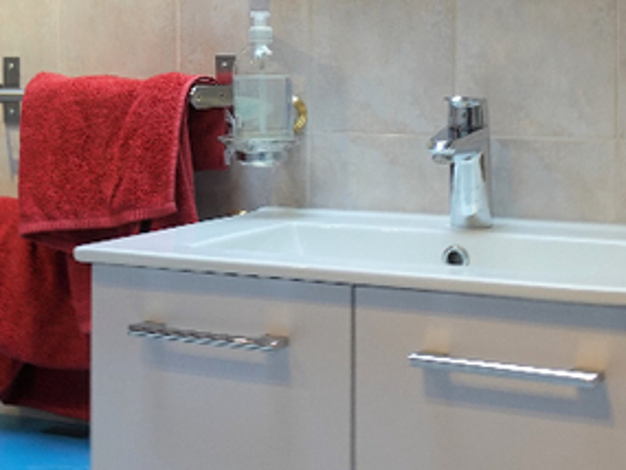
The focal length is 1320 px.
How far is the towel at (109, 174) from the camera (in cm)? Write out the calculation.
Edges: (18, 163), (226, 163)
True size ≈ 29.2 cm
Size in the image = 226 - 18 = 208 px
Depth = focal length * true size / size in the image = 1320 * 29.2 / 208 = 185.3 cm
